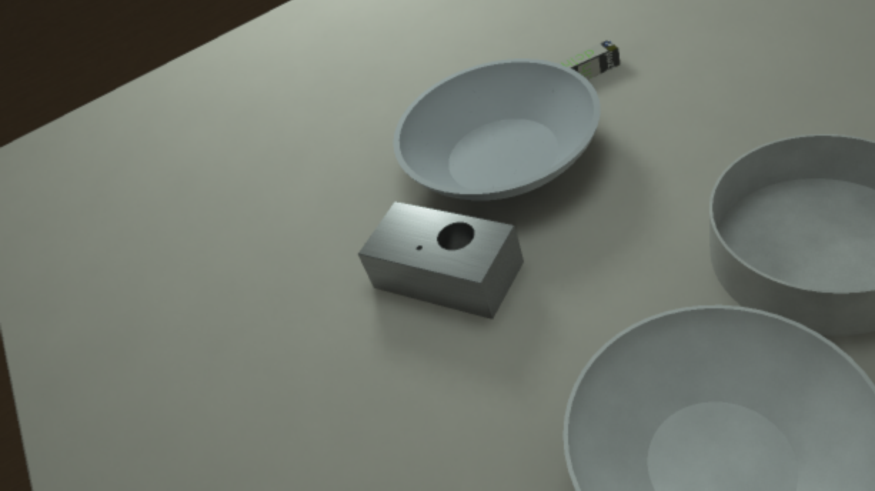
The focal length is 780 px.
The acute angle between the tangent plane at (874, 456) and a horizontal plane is 49°.
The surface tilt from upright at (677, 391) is 58°.
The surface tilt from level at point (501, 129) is 0°.
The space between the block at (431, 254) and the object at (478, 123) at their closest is 0.6 inches.
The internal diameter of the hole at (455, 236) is 1.0 inches.
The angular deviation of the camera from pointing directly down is 46°.
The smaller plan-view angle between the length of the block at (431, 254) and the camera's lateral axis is 28°.
